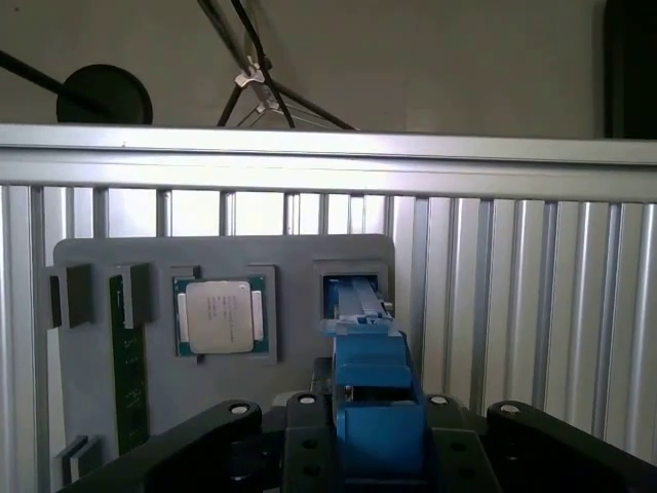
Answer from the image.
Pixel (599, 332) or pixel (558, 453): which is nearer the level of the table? Pixel (599, 332)
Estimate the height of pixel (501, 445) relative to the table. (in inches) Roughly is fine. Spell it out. Six inches
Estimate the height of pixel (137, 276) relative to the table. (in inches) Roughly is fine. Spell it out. One inch
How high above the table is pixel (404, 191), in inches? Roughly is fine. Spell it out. Zero inches
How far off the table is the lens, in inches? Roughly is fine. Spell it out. Ten inches
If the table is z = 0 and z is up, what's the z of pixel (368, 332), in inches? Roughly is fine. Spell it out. Five inches
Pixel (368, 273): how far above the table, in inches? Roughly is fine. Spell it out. One inch
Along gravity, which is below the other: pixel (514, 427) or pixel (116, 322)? Pixel (116, 322)
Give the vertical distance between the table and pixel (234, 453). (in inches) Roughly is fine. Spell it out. Six inches
